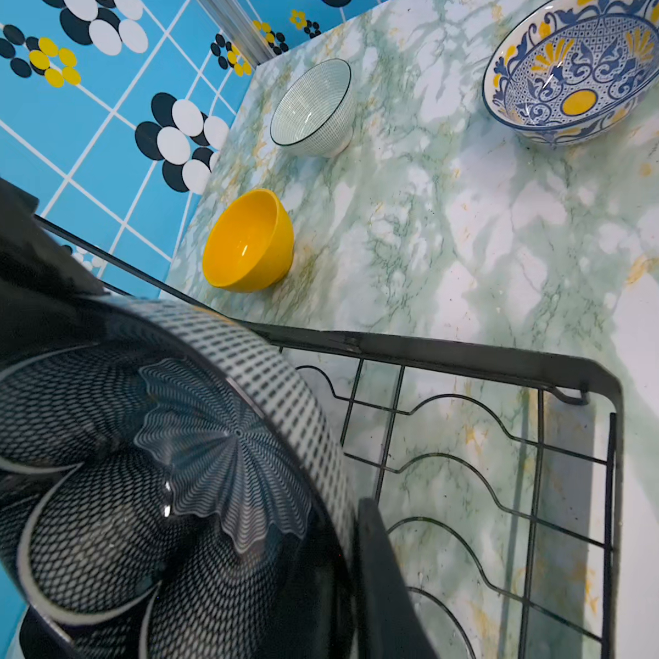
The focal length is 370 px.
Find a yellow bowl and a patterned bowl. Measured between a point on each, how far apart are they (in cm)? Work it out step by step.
Yellow bowl: pixel (250, 232), depth ~ 42.8 cm
Patterned bowl: pixel (323, 99), depth ~ 44.8 cm
Gap across the image ~ 17.5 cm
Depth gap = 44.8 - 42.8 = 2.0 cm
Distance = sqrt(gap across the image**2 + depth gap**2) = sqrt(17.5**2 + 2.0**2) = 17.6 cm
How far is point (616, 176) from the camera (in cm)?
25.7
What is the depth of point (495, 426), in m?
0.235
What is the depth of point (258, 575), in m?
0.115
